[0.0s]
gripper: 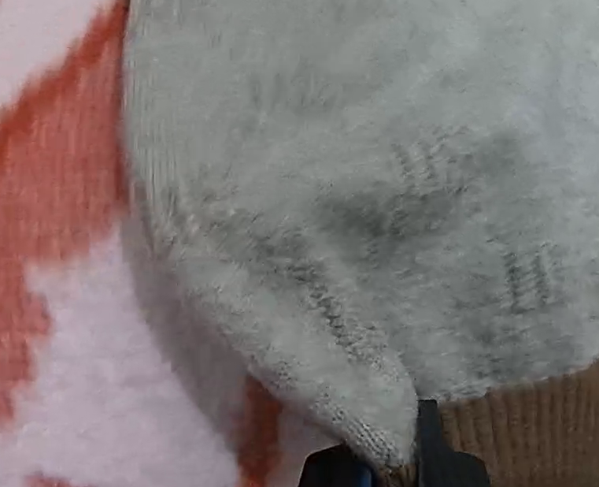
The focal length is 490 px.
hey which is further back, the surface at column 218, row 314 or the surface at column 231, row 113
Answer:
surface at column 231, row 113
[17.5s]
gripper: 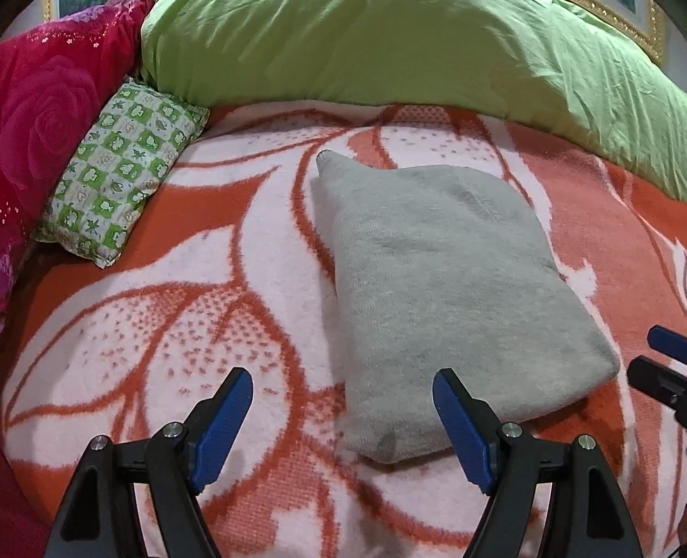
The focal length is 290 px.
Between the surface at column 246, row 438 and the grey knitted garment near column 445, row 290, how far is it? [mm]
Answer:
181
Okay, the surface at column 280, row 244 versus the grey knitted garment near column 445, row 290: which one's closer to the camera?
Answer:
grey knitted garment near column 445, row 290
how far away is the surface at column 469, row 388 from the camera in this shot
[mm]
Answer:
157
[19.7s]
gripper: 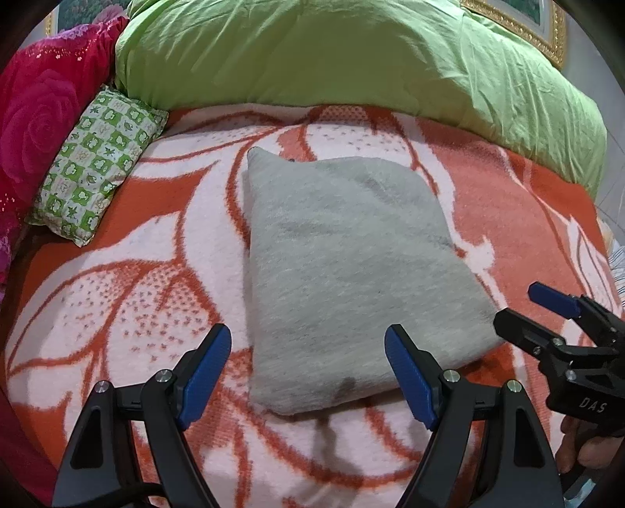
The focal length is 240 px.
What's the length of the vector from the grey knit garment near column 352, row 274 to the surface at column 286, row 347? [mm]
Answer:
77
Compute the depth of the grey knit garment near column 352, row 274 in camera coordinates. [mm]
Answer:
192
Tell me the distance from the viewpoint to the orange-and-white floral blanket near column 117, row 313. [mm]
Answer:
218
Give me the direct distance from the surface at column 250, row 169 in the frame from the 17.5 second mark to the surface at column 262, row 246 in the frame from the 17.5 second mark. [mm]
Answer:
147
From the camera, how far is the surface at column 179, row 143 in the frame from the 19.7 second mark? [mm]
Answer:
393
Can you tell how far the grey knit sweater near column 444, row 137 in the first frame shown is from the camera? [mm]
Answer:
139
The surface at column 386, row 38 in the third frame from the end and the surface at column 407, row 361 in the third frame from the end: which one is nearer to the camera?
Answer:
surface at column 407, row 361 in the third frame from the end
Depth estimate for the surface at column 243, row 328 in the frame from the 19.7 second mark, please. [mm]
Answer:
221
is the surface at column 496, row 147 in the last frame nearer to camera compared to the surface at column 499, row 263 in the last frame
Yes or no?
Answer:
no
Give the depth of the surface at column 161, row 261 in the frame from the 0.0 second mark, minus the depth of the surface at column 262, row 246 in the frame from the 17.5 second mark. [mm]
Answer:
-188
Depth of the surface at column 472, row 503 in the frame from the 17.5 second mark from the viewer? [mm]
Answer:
140
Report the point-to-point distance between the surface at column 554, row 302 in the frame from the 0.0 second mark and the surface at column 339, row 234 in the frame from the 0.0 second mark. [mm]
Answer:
69
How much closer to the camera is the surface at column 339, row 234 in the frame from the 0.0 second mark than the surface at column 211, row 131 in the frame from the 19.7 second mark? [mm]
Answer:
289
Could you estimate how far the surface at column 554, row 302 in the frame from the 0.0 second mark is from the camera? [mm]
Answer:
130
